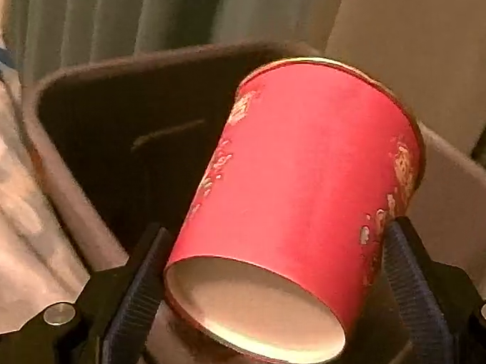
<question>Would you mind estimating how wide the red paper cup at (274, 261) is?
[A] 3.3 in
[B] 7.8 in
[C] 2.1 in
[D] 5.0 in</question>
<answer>C</answer>
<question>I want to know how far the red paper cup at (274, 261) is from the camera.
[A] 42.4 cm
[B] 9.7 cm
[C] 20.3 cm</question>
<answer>B</answer>
